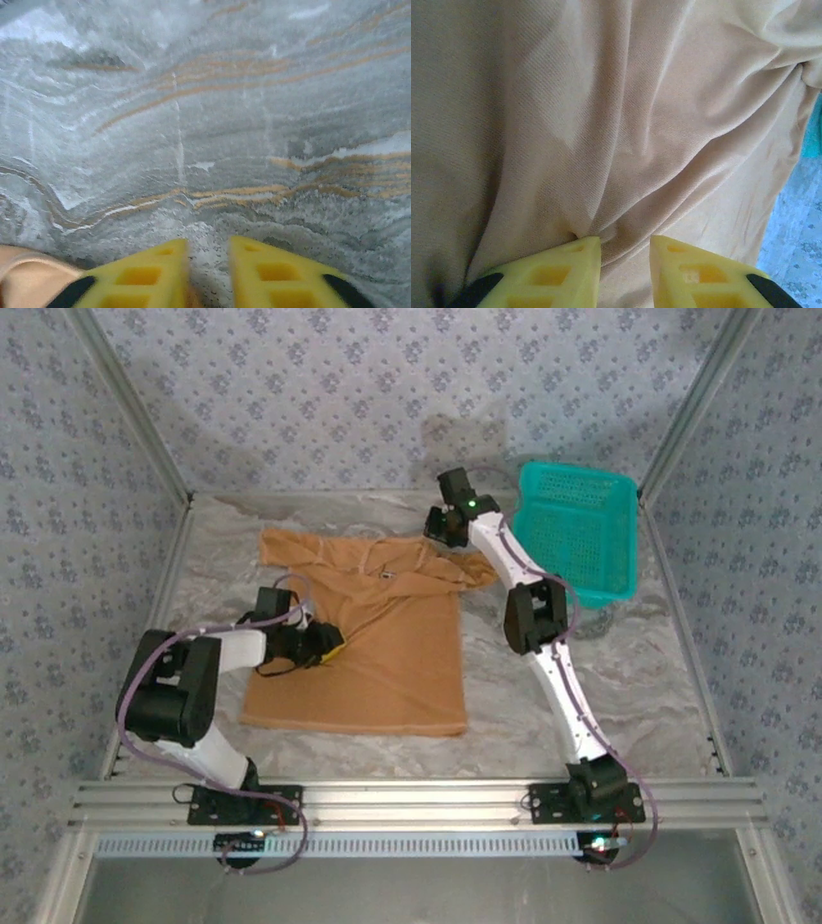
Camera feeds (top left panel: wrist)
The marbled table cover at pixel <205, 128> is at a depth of 0.107 m.
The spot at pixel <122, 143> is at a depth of 0.126 m.
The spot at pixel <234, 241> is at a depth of 0.086 m.
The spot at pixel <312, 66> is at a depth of 0.091 m.
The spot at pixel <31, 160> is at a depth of 0.155 m.
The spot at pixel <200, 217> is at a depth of 0.108 m.
